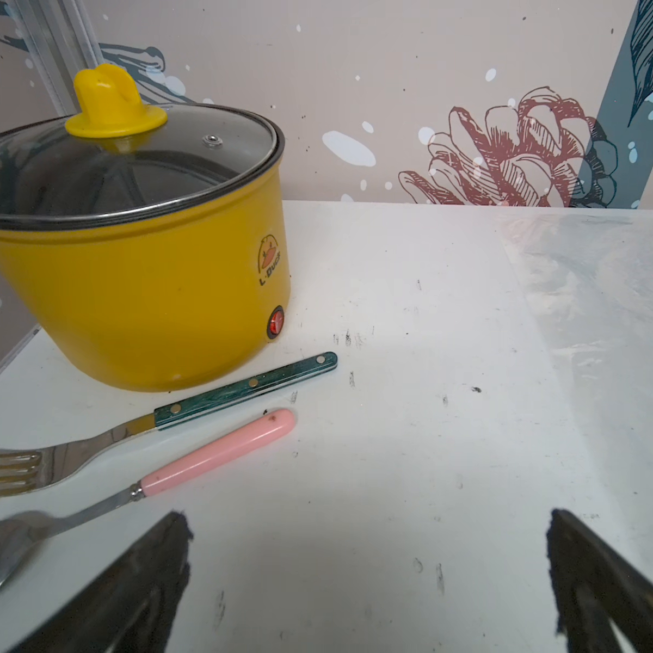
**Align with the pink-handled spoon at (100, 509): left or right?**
Pretty sure it's left.

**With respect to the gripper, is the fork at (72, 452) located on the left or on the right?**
I'd say left.

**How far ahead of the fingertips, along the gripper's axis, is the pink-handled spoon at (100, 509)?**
6.4 cm in the pointing direction.

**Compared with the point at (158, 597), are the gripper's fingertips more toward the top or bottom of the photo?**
The gripper's fingertips are closer to the top edge than the point at (158, 597).

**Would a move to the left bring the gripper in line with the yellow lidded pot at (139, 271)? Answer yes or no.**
Yes.

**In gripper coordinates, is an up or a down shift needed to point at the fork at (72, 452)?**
In the end effector's frame, the vertical direction toward the fork at (72, 452) is down.

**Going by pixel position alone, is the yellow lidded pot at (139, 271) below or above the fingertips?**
The yellow lidded pot at (139, 271) appears above the fingertips in the picture.

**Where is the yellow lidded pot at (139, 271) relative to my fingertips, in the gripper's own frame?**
Move the gripper 10.6 cm to the left, 2.9 cm up and 10.2 cm forward.

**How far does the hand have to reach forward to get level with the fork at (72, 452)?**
The fork at (72, 452) is 9.2 cm ahead.

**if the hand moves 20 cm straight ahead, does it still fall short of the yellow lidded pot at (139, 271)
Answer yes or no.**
No.

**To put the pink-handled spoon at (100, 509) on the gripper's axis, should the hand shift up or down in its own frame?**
Shift down.

